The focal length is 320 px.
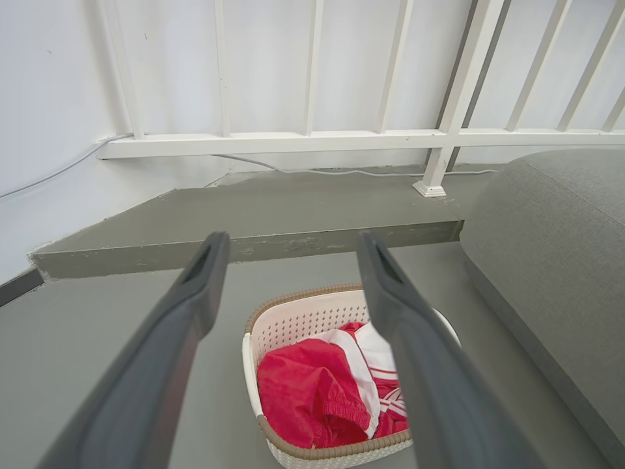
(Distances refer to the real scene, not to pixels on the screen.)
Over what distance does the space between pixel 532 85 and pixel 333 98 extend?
0.520 metres

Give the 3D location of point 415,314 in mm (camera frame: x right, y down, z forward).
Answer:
(23, 18, 75)

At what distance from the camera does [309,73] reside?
2.231 ft

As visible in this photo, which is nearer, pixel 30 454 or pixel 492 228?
pixel 30 454

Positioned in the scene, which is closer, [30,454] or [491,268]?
[30,454]

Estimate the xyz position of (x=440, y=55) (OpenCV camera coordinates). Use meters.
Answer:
(0.392, -0.549, 0.983)

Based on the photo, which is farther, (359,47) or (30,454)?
(359,47)

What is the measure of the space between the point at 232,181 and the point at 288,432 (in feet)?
2.292

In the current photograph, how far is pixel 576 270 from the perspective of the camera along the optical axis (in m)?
0.474

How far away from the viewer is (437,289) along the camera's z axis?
2.434ft

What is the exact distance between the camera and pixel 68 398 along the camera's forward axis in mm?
469

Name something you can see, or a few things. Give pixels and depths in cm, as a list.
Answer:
- basket (299,315): 53.4 cm

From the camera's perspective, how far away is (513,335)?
62.7 centimetres

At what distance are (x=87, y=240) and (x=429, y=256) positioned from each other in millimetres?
807

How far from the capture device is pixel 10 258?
22.17 inches

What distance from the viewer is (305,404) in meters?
0.439

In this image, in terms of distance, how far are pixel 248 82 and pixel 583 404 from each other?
970 millimetres

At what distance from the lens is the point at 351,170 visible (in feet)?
3.435
